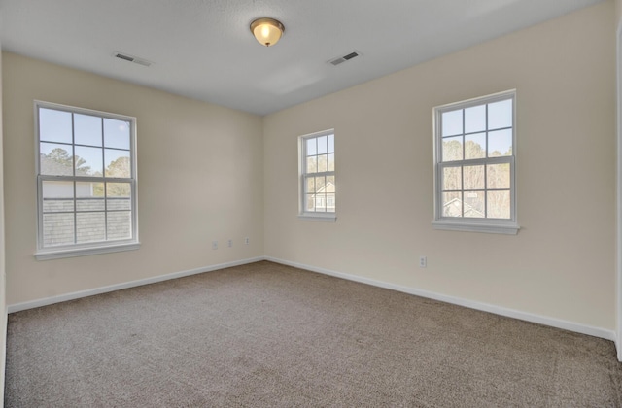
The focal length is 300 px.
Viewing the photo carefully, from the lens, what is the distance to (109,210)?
3822mm

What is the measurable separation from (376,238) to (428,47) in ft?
7.44

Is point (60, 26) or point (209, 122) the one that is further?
point (209, 122)

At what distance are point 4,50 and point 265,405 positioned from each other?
4.15 metres

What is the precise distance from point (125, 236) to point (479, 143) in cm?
445

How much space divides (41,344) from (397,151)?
3935 millimetres

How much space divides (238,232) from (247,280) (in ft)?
3.85

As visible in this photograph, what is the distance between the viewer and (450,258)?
3.29 metres

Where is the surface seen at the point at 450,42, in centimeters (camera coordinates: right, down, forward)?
(140, -163, 300)

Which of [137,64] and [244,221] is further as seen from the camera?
[244,221]

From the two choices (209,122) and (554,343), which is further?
(209,122)

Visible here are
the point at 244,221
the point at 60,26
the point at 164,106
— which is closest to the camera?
the point at 60,26

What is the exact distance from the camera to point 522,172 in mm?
2814

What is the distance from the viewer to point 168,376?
1989 mm

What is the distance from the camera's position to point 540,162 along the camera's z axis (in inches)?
107

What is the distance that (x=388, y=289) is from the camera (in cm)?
380

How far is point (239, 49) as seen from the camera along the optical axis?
3072 millimetres

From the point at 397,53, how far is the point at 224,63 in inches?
76.0

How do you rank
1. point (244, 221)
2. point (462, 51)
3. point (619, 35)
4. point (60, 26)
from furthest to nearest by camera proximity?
point (244, 221) → point (462, 51) → point (60, 26) → point (619, 35)

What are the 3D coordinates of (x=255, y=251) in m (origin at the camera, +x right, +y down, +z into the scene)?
(-1.03, 0.86, 5.47)

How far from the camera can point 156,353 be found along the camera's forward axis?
90.4 inches

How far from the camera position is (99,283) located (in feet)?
12.2

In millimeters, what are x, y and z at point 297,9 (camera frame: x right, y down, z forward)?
(-108, -1600, 2449)
